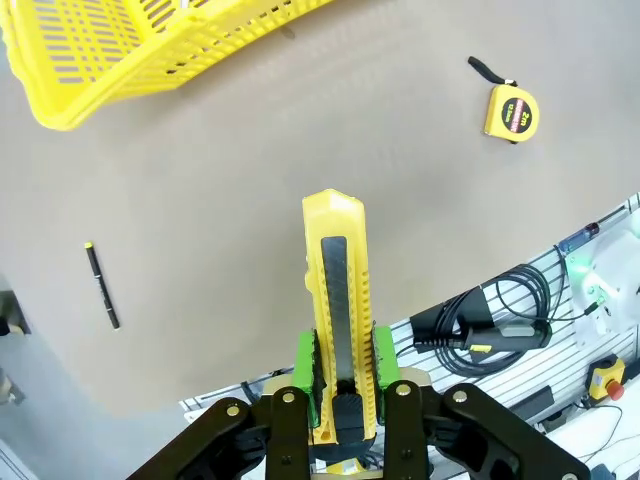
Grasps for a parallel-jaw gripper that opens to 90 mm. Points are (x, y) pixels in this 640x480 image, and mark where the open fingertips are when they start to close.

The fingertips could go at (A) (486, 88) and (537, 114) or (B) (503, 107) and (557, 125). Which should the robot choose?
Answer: A

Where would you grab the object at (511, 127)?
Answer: [[475, 106], [540, 124]]

